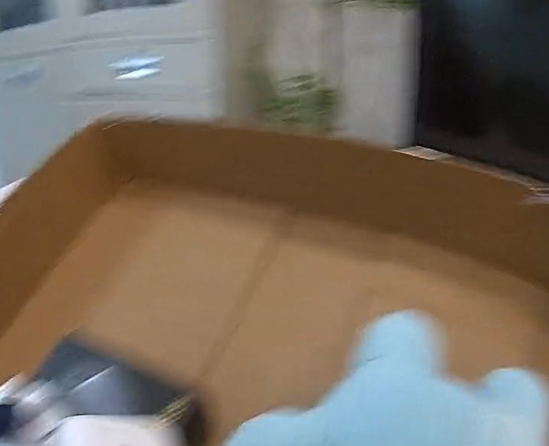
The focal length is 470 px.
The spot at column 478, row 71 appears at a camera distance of 102 cm.
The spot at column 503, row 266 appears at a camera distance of 38 cm.
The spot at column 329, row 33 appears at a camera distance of 130 cm.
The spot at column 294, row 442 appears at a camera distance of 19 cm.
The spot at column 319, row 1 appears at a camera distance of 127 cm.
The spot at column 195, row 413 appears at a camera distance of 24 cm.
